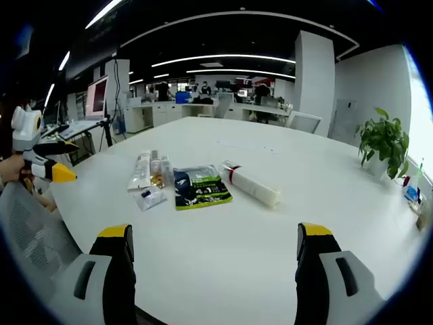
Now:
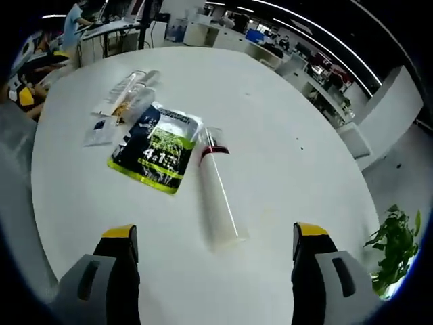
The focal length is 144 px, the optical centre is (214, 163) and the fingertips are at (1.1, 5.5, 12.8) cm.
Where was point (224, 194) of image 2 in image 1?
[256, 181]
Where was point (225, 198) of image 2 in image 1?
[258, 182]
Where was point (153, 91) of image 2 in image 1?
[168, 161]
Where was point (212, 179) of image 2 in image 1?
[245, 180]
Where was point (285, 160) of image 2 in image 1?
[269, 161]
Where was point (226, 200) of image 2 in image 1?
[259, 183]
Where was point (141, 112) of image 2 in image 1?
[173, 175]
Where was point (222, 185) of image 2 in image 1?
[252, 179]
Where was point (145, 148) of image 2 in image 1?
[195, 190]
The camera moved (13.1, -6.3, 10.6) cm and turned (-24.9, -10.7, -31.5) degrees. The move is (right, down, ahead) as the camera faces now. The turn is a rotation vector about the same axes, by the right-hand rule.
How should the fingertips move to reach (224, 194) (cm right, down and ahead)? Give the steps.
Match in image 1: (256, 181)
Lens distortion: small
Corrected for the turn = (256, 181) rotated by (24.9, 10.7, 31.5) degrees = (287, 148)
Disparity in x = 287 - 224 = 63 px
Pixels from centre = 287 - 214 = 73 px
Depth = (focal length * move right - pixels from centre * move ahead) / disparity = (144 * 13.1 - 73 * 10.6) / 63 = (1886.4 - 773.8) / 63 = 1112.6 / 63 = 17.7 cm
Right of the camera = (x - centre x) * depth / focal length = (224 - 214) * 17.7 / 144 = 1.2 cm
Down from the camera = (y - centre y) * depth / focal length = (194 - 163) * 17.7 / 144 = 3.8 cm
From the fingertips = (right, down, depth) - fingertips = (1.2, 3.8, 17.7) - (1.1, 5.5, 12.8) = (0.1, -1.7, 4.9) cm
Between the fingers? no
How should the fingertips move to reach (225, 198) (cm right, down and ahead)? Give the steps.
Match in image 1: (258, 182)
Lens distortion: small
Corrected for the turn = (258, 182) rotated by (24.9, 10.7, 31.5) degrees = (288, 150)
Disparity in x = 288 - 225 = 63 px
Pixels from centre = 288 - 214 = 74 px
Depth = (focal length * move right - pixels from centre * move ahead) / disparity = (144 * 13.1 - 74 * 10.6) / 63 = (1886.4 - 784.4) / 63 = 1102 / 63 = 17.5 cm
Right of the camera = (x - centre x) * depth / focal length = (225 - 214) * 17.5 / 144 = 1.3 cm
Down from the camera = (y - centre y) * depth / focal length = (198 - 163) * 17.5 / 144 = 4.3 cm
From the fingertips = (right, down, depth) - fingertips = (1.3, 4.3, 17.5) - (1.1, 5.5, 12.8) = (0.2, -1.2, 4.7) cm
Between the fingers? no
